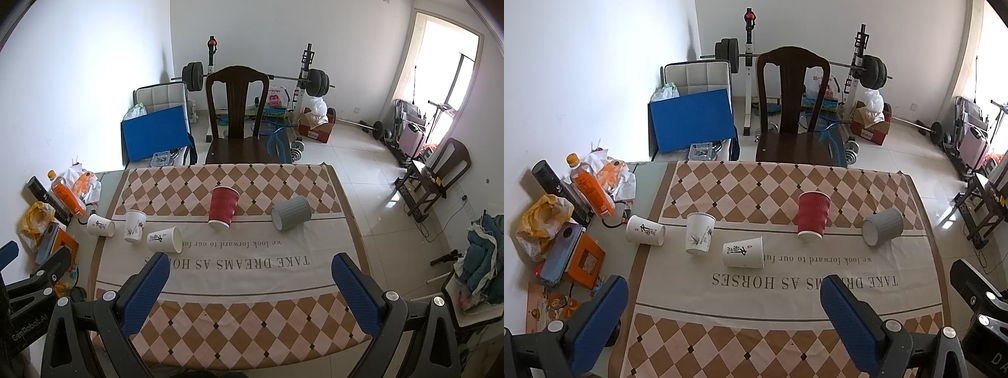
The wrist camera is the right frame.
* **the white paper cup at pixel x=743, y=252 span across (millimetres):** 62
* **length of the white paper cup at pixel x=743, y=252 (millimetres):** 92
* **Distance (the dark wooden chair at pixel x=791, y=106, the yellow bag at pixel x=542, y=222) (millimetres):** 1329
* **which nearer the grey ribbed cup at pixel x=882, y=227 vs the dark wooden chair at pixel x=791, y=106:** grey ribbed cup
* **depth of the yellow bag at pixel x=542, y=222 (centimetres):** 46.0
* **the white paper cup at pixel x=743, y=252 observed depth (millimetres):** 506
